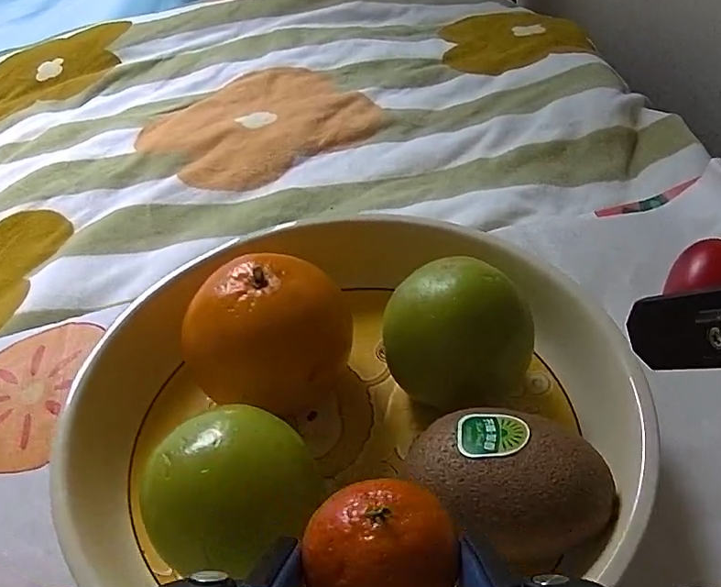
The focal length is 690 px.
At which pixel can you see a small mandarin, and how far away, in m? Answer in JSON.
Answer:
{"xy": [376, 542], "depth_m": 0.130}

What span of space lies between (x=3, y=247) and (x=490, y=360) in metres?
0.615

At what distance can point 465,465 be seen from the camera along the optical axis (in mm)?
184

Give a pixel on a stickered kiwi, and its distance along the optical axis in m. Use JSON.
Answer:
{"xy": [514, 487], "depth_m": 0.178}

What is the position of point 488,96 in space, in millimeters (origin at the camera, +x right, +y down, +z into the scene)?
(153, -244, 804)

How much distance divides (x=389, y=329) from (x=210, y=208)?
48.2cm

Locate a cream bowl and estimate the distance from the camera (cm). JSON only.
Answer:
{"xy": [633, 386], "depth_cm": 21.3}

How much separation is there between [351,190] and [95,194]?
282 millimetres

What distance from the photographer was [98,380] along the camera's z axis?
235mm

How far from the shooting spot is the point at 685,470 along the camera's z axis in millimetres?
224

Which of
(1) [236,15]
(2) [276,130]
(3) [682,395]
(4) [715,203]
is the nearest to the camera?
(3) [682,395]

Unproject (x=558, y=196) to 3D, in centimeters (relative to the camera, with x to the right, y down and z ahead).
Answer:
(19.1, -9.8, 64.5)

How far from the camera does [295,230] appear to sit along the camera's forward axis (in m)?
0.284

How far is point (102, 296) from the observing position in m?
0.580

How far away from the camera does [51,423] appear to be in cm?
26.1

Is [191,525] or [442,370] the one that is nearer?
[191,525]

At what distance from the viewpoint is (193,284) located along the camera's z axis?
0.887 ft

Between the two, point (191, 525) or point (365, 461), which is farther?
point (365, 461)

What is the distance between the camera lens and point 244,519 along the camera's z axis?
0.171 metres

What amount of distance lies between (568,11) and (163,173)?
33.80 inches
